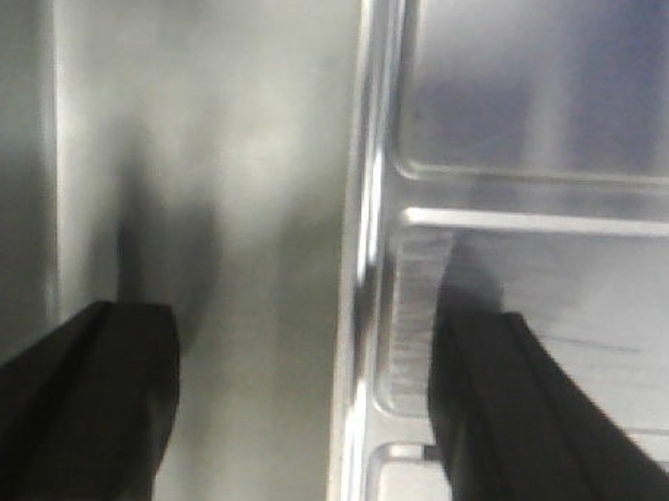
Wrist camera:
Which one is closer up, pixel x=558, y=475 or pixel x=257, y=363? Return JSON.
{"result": "pixel x=558, y=475"}
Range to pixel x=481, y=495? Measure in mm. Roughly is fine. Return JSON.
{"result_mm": 78}
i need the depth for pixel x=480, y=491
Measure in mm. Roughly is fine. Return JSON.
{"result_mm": 79}
